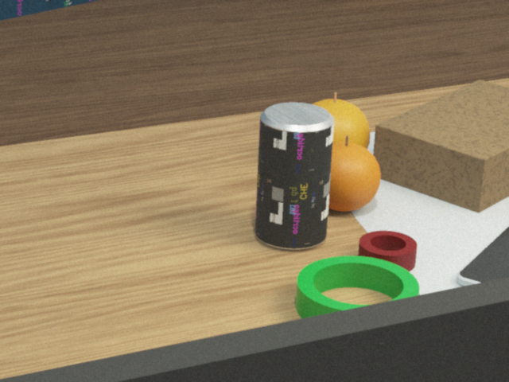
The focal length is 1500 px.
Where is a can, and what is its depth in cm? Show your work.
Position in the image: (293, 176)
Opposite edges: (291, 251), (297, 103)
Span in pixels = sqrt((297 - 291)**2 + (251 - 103)**2) = 148 px
Real span ~ 13.3 cm
Distance = focal length * real span / span in pixels = 1500 * 13.3 / 148 = 134.8 cm
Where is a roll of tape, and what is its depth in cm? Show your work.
Position in the image: (390, 247)
Opposite edges: (360, 238), (416, 255)
Span in pixels = sqrt((416 - 360)**2 + (255 - 238)**2) = 59 px
Real span ~ 5.2 cm
Distance = focal length * real span / span in pixels = 1500 * 5.2 / 59 = 132.2 cm
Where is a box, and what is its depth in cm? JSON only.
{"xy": [451, 147], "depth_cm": 144.7}
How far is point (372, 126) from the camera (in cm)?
165.0
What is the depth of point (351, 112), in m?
1.50
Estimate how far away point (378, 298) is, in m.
1.28
